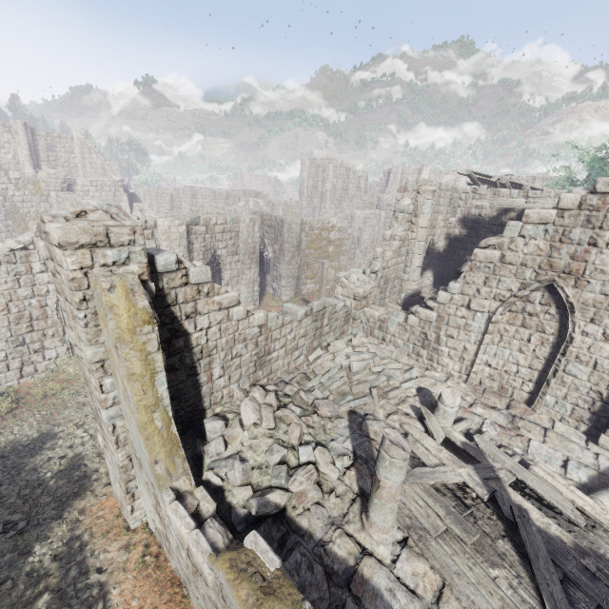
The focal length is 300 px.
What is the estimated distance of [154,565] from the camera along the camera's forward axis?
6777 millimetres

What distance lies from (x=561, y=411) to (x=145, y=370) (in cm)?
1155

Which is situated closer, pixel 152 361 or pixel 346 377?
pixel 152 361

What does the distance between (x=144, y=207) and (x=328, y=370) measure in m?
26.4

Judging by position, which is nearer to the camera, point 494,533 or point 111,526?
point 494,533

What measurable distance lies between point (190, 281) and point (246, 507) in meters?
5.05

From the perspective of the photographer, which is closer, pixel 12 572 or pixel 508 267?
pixel 12 572

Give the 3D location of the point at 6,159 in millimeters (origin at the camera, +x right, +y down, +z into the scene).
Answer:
(-29972, -14580, 30594)

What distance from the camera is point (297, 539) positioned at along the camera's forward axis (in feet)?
19.3

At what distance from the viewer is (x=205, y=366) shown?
26.6ft

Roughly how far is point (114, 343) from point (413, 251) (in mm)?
14023

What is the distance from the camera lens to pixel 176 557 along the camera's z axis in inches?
245

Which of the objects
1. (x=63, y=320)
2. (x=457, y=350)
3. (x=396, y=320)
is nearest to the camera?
(x=457, y=350)

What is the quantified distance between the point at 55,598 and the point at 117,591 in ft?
3.90

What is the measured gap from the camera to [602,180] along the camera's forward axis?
7.64m

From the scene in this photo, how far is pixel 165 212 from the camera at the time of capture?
25.5 meters

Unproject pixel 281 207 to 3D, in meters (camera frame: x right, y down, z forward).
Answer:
(-3.37, -13.96, 44.00)

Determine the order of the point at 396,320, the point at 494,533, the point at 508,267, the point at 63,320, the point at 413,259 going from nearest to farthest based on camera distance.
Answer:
1. the point at 494,533
2. the point at 508,267
3. the point at 396,320
4. the point at 63,320
5. the point at 413,259

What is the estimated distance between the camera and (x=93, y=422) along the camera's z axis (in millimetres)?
10711

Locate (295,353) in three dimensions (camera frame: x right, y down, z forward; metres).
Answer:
(-0.33, 1.80, 11.21)

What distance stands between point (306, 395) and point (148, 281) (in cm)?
576

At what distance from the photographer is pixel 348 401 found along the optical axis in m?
9.62

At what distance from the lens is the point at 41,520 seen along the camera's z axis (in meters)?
7.61
